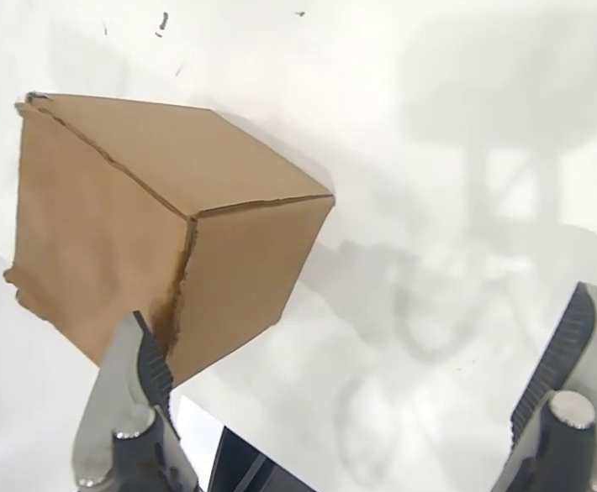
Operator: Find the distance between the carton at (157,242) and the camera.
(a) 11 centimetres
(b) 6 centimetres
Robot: a
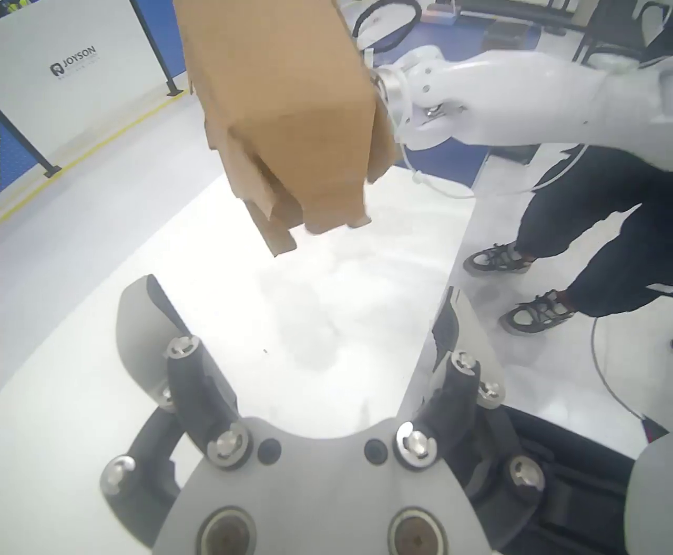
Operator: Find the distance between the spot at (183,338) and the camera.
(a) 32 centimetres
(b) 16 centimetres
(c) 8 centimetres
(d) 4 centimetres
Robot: c
